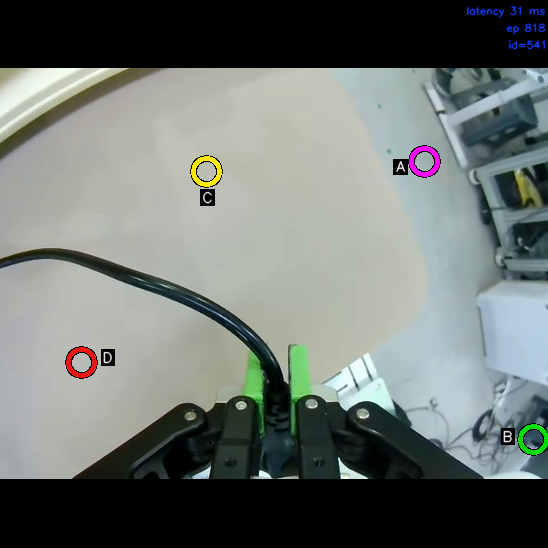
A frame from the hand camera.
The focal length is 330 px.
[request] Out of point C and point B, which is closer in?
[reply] Point C
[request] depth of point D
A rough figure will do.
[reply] 297 mm
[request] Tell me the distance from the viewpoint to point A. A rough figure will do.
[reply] 1486 mm
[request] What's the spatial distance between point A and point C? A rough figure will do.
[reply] 1499 mm
